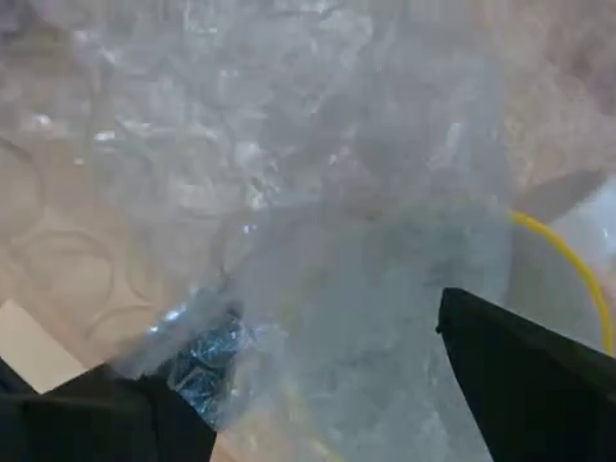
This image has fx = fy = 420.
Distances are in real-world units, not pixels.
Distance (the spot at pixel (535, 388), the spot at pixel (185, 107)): 19 cm
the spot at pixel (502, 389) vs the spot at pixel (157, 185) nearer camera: the spot at pixel (502, 389)
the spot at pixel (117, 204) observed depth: 22 cm
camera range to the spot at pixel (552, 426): 7 cm
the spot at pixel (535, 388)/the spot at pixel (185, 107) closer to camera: the spot at pixel (535, 388)
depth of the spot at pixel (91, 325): 23 cm
